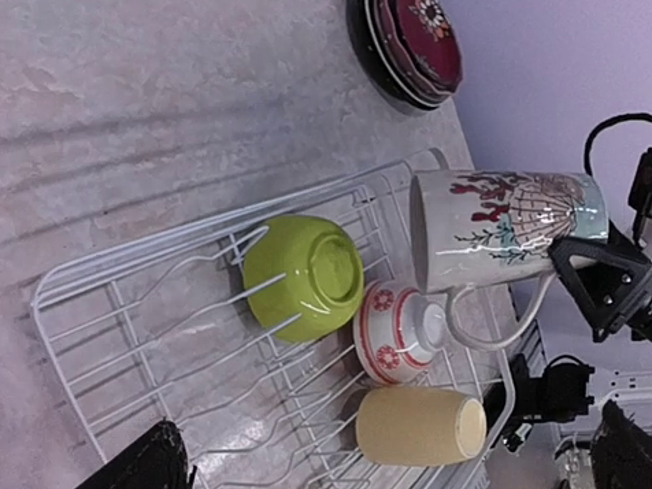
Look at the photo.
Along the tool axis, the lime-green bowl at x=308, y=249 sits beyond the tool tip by 25.6 centimetres.
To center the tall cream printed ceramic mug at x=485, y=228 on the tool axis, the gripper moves 6.9 centimetres to the right and 6.4 centimetres down.
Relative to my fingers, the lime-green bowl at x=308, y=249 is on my left.
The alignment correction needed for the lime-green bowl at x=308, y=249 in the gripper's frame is 5.6 centimetres to the left and 10.3 centimetres down.
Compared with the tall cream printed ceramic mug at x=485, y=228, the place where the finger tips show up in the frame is lower.
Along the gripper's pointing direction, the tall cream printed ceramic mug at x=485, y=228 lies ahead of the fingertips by 21.8 centimetres.
